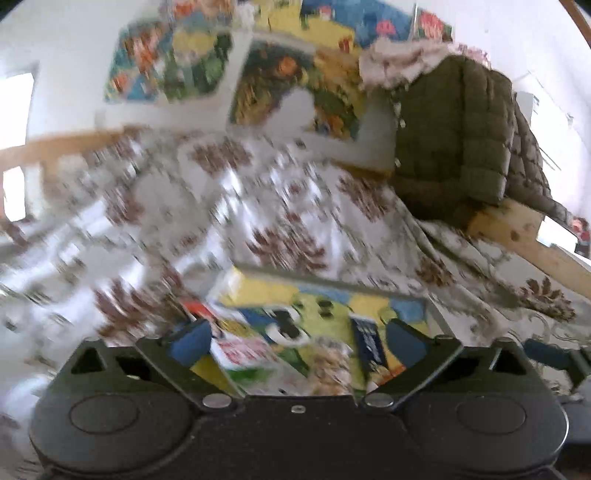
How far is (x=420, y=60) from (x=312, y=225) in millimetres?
721

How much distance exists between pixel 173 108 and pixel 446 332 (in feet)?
3.610

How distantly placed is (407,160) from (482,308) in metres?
0.579

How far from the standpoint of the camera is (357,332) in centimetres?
36.5

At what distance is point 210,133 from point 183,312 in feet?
2.040

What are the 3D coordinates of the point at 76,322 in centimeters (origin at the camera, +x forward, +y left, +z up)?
(20.4, 22.3, -6.7)

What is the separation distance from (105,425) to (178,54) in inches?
46.24

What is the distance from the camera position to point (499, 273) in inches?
19.26

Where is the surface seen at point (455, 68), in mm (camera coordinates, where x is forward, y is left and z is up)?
(633, -505, 603)

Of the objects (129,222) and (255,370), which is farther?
(129,222)

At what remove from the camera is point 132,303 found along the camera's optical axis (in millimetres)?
296

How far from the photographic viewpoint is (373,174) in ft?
3.661

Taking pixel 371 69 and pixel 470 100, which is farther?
pixel 371 69

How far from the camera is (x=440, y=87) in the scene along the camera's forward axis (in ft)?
2.217

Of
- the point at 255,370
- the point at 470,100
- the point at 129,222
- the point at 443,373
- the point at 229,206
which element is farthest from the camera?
the point at 470,100

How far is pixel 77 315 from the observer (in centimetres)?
20.9

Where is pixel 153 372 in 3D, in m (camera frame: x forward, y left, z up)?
(0.070, 0.044, -0.035)

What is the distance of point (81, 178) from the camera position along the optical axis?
1.384 feet

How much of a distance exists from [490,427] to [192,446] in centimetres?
6.4

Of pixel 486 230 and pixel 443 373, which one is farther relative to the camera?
pixel 486 230

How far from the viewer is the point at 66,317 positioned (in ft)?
0.642

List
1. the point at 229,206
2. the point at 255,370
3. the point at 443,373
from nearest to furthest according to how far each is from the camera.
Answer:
the point at 443,373 < the point at 255,370 < the point at 229,206

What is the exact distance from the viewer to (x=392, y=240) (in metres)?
0.648
